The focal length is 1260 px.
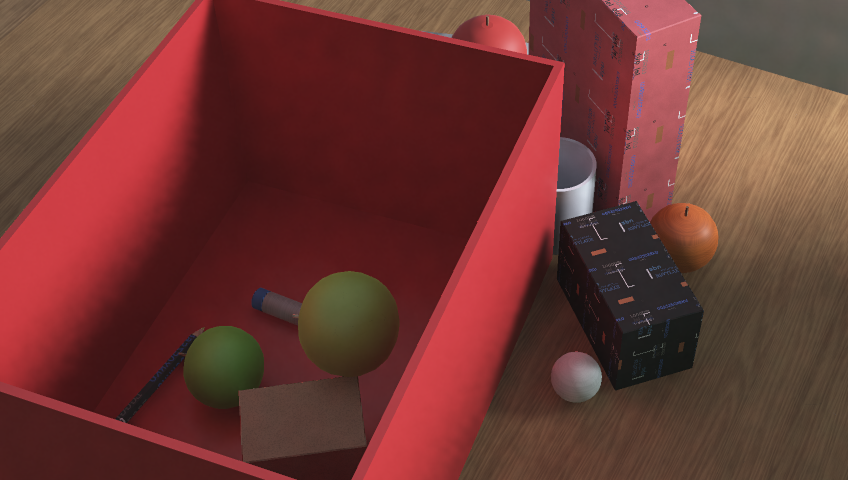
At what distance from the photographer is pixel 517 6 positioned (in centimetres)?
134.6

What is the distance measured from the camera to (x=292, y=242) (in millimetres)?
1122

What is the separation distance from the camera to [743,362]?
3.355ft

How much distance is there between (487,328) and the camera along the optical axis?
36.21 inches

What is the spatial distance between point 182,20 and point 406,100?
0.616 ft

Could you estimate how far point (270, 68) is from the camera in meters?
1.055

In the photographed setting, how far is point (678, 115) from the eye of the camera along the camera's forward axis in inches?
40.74

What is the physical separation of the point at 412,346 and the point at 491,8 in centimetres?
46.0

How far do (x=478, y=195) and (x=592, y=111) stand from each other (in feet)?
0.390

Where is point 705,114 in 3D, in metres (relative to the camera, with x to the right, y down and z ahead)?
(0.272, -0.121, 1.222)

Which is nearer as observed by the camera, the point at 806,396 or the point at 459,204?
the point at 806,396

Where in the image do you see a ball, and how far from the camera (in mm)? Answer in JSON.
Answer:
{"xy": [576, 377], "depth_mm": 974}

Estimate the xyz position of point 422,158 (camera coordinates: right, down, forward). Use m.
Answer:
(-0.001, -0.069, 1.065)

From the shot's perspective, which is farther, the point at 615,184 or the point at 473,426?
the point at 615,184

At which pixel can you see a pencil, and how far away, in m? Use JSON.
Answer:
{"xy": [157, 379], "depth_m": 1.014}

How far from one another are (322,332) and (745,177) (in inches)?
18.78

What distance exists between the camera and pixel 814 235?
1112 millimetres

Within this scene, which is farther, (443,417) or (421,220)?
(421,220)

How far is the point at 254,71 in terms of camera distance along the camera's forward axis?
1.065 meters
